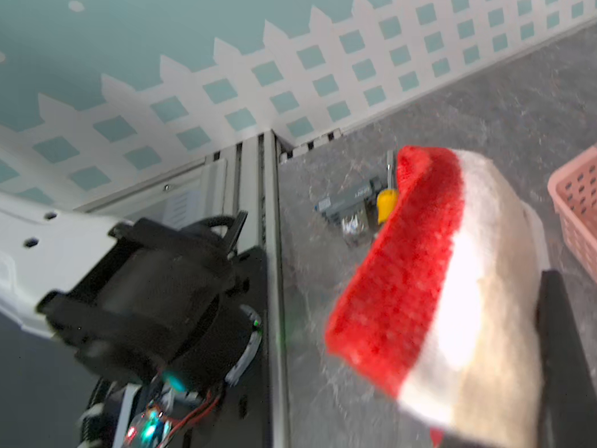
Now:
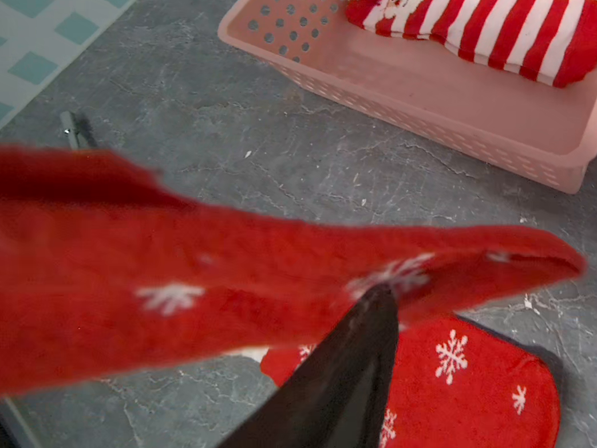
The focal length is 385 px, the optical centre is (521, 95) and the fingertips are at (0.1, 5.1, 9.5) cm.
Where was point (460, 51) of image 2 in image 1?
out of view
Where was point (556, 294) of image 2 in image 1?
out of view
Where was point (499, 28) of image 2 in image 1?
out of view
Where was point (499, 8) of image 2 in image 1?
out of view
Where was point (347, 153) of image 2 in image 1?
[589, 339]
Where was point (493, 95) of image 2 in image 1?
out of view
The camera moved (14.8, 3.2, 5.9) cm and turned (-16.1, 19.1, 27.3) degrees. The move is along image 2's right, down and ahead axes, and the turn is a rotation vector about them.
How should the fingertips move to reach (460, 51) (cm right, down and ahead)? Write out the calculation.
In image 1: out of view, so can't triangulate
Depth by eye ≈ 33.1 cm
Right of the camera ≈ -5.3 cm
Down from the camera ≈ -3.5 cm
Offset = (right, down, depth) - fingertips = (-5.3, -3.5, 33.1) - (0.1, 5.1, 9.5) = (-5.4, -8.6, 23.6) cm
Between the fingers? no
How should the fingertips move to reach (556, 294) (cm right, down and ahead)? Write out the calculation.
In image 1: out of view, so can't triangulate
Depth by eye ≈ 24.5 cm
Right of the camera ≈ 2.2 cm
Down from the camera ≈ 11.9 cm
Offset = (right, down, depth) - fingertips = (2.2, 11.9, 24.5) - (0.1, 5.1, 9.5) = (2.1, 6.8, 15.0) cm
Between the fingers? no
